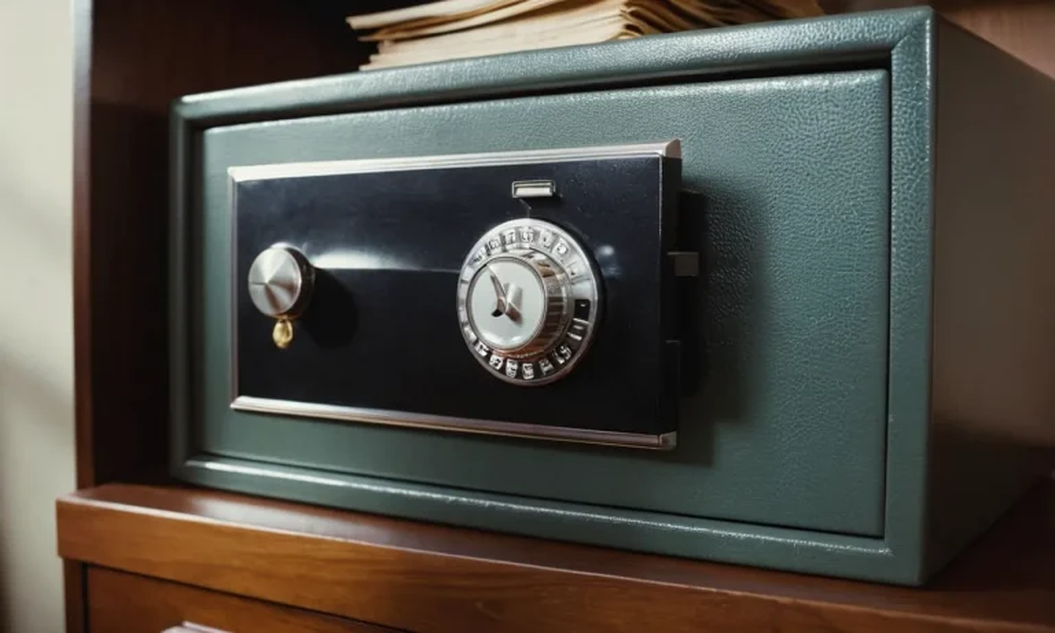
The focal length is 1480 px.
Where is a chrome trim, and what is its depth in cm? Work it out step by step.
Position in the image: (454, 159)
Edges: (227, 172), (680, 147)
Span in pixels = √((680 − 227)² + (172 − 147)²) = 454 px
Real span ≈ 21.5 cm
Depth = focal length × real span / span in pixels = 1480 × 21.5 / 454 = 70.1 cm
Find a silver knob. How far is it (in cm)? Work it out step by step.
Position in the image: (280, 282)
Edges: (279, 317), (280, 246)
Span in pixels = √((280 − 279)² + (317 − 246)²) = 71 px
Real span ≈ 3.4 cm
Depth = focal length × real span / span in pixels = 1480 × 3.4 / 71 = 70.9 cm
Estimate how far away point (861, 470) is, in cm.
60.6
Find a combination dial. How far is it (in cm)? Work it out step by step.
Position in the image: (528, 301)
Edges: (526, 220), (530, 385)
Span in pixels = √((530 − 526)² + (385 − 220)²) = 165 px
Real span ≈ 7.1 cm
Depth = focal length × real span / span in pixels = 1480 × 7.1 / 165 = 63.7 cm
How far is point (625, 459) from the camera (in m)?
0.650
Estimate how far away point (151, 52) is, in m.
0.813
